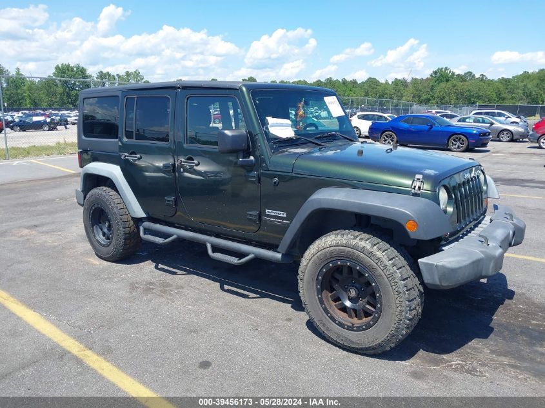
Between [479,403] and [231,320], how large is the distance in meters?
2.03

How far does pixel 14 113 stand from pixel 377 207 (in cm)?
3915

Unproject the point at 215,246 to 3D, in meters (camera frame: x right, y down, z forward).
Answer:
(-0.56, 0.41, 4.50)

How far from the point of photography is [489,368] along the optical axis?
3.30m

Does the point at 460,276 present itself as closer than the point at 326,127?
Yes

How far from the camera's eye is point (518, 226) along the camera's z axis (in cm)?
409

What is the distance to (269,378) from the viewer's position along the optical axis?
10.5ft

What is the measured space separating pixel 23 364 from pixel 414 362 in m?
2.86

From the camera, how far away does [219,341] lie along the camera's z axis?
3.68 meters

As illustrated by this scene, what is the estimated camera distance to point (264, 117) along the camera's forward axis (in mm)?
4098

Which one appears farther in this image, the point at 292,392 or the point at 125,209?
the point at 125,209

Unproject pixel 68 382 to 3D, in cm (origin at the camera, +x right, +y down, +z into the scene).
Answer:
(-140, 122, 316)

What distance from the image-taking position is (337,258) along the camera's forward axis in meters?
3.45

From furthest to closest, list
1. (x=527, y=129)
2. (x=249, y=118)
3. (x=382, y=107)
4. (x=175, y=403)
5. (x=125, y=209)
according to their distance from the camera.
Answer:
(x=382, y=107)
(x=527, y=129)
(x=125, y=209)
(x=249, y=118)
(x=175, y=403)

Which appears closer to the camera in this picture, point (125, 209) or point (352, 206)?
point (352, 206)

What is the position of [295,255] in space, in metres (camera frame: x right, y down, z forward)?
(0.20, 0.45, 4.00)

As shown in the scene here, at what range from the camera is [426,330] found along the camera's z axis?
3863mm

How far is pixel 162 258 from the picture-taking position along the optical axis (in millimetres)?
5734

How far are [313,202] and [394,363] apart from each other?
1329 mm

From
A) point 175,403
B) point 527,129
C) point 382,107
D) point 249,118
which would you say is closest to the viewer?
point 175,403

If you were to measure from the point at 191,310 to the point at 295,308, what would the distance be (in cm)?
96

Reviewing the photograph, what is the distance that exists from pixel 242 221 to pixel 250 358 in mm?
1254

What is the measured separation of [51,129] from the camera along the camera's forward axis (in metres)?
36.0
